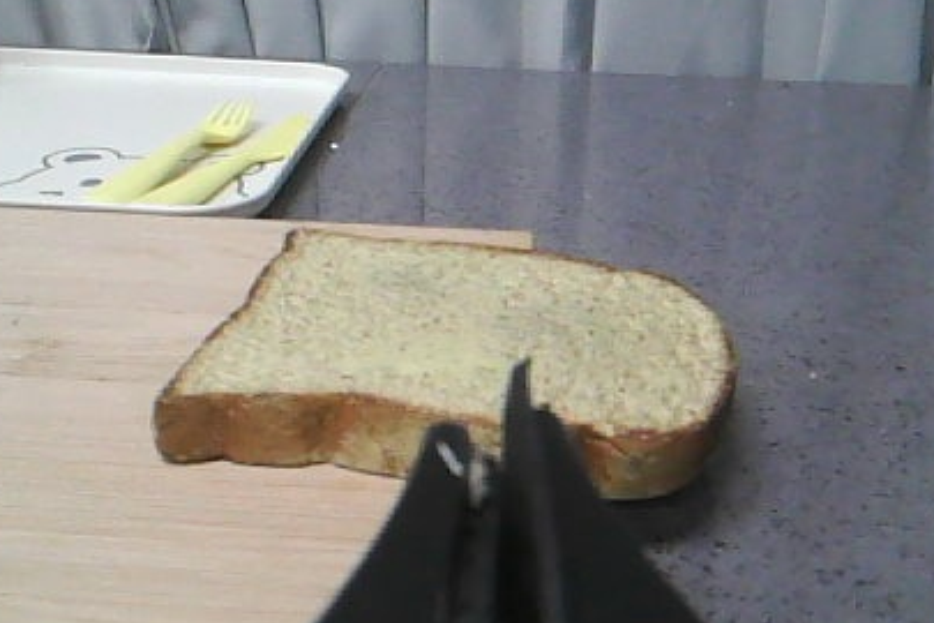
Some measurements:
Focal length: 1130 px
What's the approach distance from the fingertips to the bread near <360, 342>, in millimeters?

175 millimeters.

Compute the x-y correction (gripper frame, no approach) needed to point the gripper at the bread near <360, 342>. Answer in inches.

1.4 inches left and 2.9 inches down.

